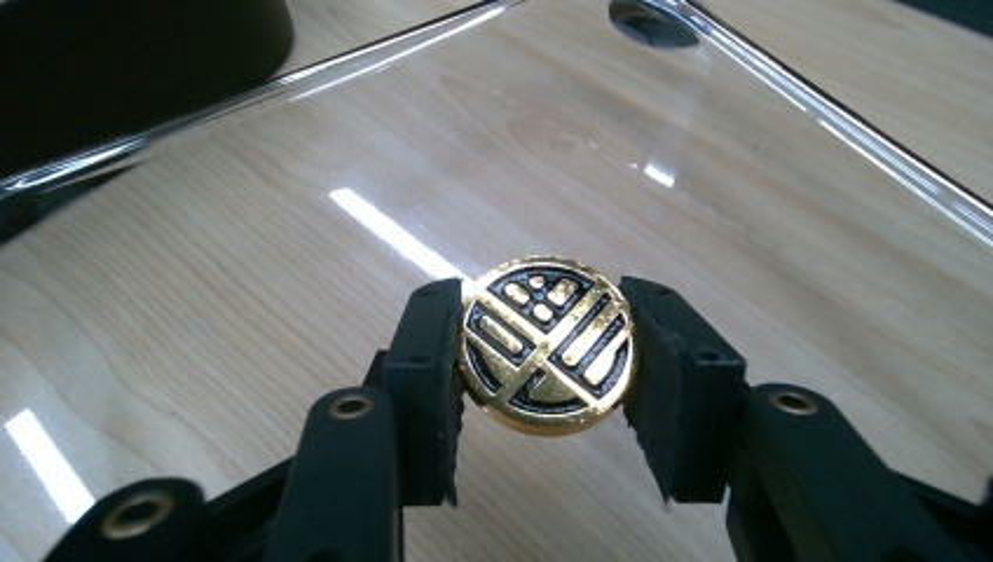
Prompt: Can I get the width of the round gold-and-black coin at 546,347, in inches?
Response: It measures about 1.2in.

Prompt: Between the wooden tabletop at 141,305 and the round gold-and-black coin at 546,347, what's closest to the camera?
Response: The round gold-and-black coin.

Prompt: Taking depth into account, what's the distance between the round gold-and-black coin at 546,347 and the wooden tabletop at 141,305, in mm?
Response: roughly 147mm

